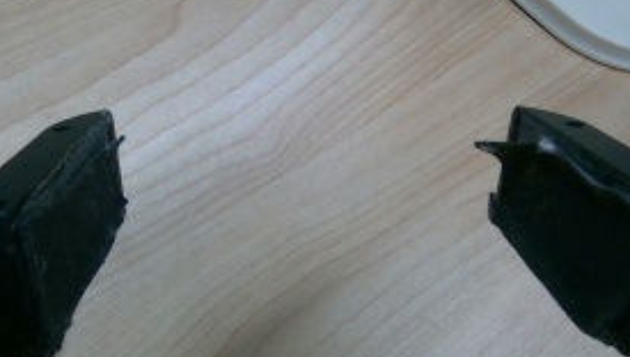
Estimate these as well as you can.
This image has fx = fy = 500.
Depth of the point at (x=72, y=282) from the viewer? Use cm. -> about 8.0 cm
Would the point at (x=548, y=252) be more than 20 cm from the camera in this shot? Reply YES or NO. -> NO
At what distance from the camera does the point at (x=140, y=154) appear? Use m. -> about 0.167 m
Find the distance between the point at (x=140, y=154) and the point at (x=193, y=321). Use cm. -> about 5.9 cm
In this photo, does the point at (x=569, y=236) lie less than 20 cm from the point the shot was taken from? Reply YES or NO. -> YES
